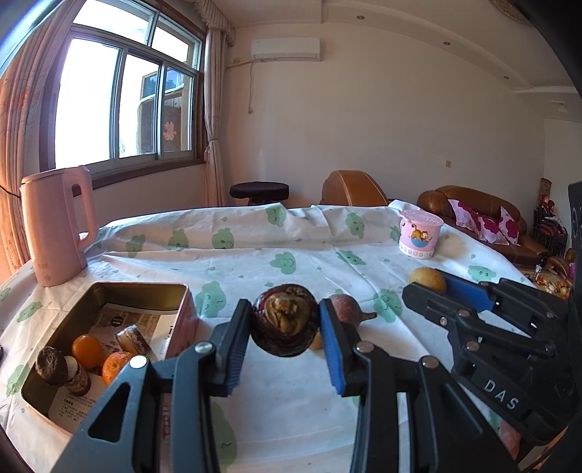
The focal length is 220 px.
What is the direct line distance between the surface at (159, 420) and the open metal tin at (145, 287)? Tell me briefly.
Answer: About 21.2 centimetres.
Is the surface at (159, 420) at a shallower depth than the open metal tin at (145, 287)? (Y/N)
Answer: Y
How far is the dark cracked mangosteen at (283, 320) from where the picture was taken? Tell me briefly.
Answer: Approximately 10.2 centimetres.
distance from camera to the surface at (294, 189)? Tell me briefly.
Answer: The camera is 250.2 centimetres from the surface at (294, 189).
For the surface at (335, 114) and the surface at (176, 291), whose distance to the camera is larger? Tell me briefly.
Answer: The farther one is the surface at (335, 114).
